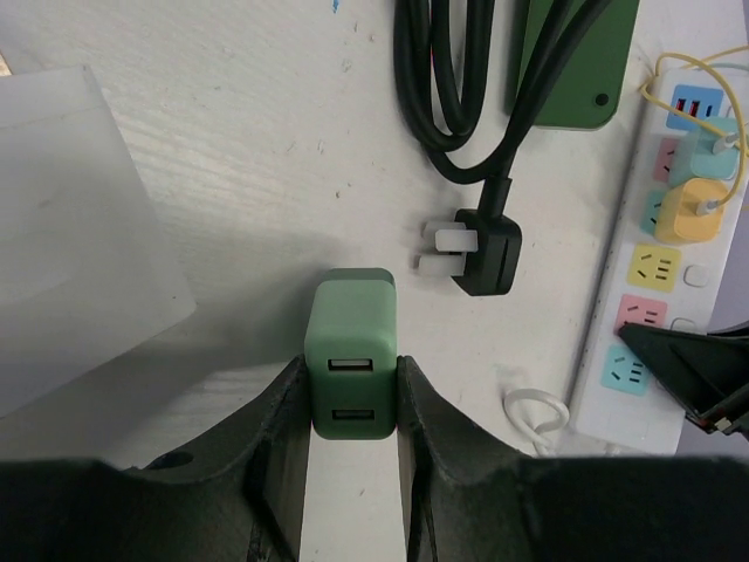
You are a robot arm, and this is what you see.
### Suppose a light puff of air blows the power strip near (657, 283) slightly toward the camera's right. Do the power strip near (657, 283) and the teal plug near (349, 340) end up closer together or further apart?
further apart

### The yellow plug near (680, 225) sits toward which compass direction, west or east, if this photo was taken with the camera level and looking north?
east

### Raising the minimum range of a depth filter until one of the yellow plug near (680, 225) or the teal plug near (349, 340) is dropped, which goes first?
the teal plug

### Considering only the yellow plug near (680, 225) and the teal plug near (349, 340), is the teal plug near (349, 340) in the background or the foreground?
the foreground

### When the power strip near (657, 283) is pulled away from the teal plug near (349, 340), which side of the power strip near (657, 283) goes first, right or left?
right

